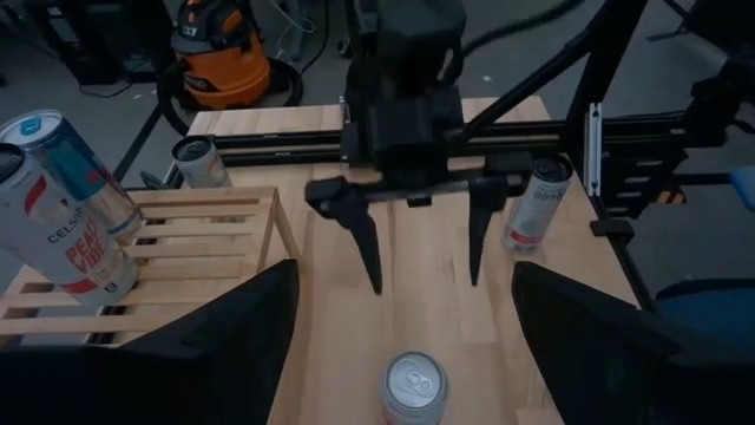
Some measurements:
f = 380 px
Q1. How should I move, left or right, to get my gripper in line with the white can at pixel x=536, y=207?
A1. right

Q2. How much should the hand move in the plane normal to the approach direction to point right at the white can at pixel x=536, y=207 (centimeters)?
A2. right: 19, down: 10

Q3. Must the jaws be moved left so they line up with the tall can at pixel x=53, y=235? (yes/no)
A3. Yes

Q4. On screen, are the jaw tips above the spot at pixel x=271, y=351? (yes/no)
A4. Yes

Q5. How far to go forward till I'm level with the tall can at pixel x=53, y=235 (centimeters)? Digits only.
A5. 17

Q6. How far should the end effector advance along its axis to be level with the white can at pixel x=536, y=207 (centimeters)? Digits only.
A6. 38

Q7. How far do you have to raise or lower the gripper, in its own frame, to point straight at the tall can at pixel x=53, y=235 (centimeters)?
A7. down: 6

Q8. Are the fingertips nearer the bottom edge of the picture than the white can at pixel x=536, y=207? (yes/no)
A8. Yes

